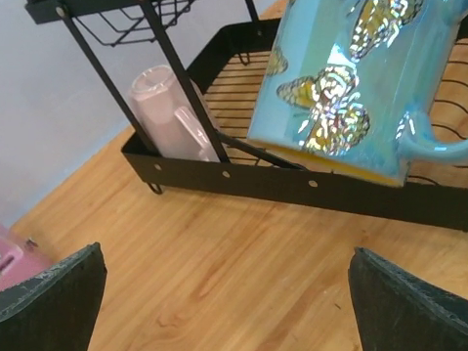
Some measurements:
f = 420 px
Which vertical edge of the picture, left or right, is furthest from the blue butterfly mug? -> Left
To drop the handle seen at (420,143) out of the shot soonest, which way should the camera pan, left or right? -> Left
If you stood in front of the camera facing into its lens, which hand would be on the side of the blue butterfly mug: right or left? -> Left
